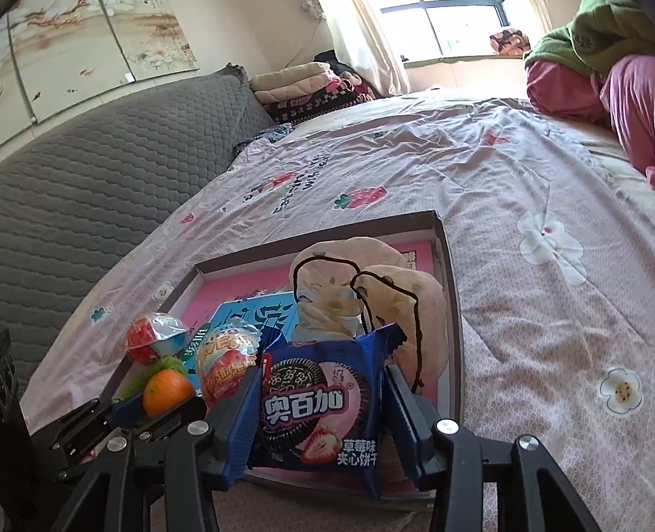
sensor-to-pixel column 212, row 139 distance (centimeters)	118
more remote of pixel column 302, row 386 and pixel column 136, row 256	pixel column 136, row 256
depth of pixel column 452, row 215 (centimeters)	28
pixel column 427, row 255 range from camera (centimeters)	23
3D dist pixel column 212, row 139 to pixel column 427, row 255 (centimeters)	129
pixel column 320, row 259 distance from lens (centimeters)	17
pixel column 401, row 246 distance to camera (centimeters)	26
